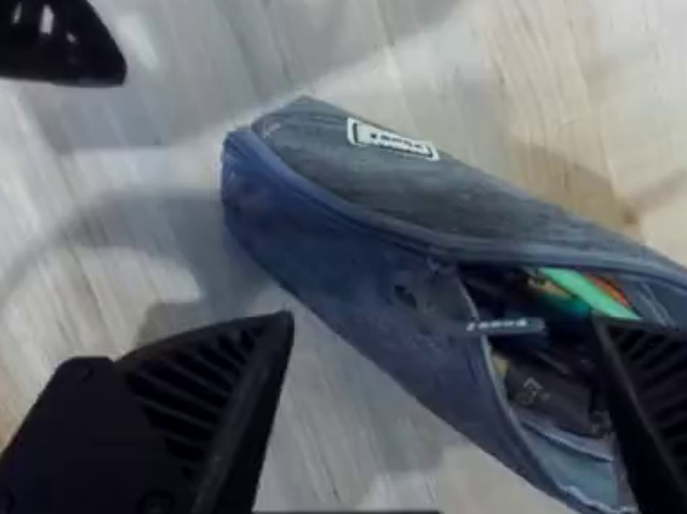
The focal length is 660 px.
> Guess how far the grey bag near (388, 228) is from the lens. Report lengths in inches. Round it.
9 inches
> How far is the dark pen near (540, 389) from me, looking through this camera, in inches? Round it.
11 inches
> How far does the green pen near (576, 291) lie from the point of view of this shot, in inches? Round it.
11 inches
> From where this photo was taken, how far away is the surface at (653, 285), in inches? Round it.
10 inches
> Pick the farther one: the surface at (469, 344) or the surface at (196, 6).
The surface at (196, 6)
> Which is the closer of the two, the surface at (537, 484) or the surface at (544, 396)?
The surface at (537, 484)
